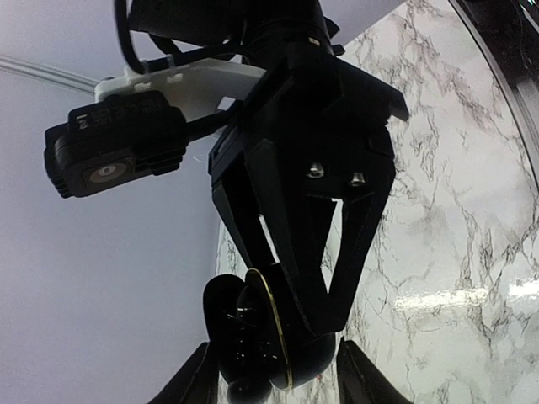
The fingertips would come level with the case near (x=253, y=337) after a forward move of 1.8cm.
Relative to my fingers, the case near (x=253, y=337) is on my left.
